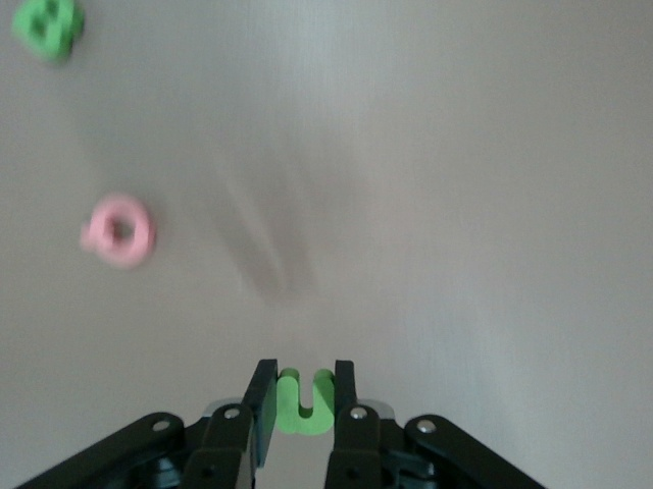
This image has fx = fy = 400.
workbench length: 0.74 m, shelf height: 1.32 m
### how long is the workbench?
the workbench is 0.74 m long.

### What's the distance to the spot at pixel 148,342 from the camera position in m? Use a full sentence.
Judging by eye, the spot at pixel 148,342 is 0.234 metres from the camera.

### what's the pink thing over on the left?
it's a small pink ring-shaped piece with a little tail, like a letter q.

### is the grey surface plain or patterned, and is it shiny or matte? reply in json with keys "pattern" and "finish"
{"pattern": "plain", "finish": "shiny"}

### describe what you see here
a black two-fingered gripper holds a green u-shaped letter over a plain grey surface, with a pink ring-shaped piece and another green piece lying off to the left.

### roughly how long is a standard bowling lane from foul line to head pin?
about 18 metres (60 feet)

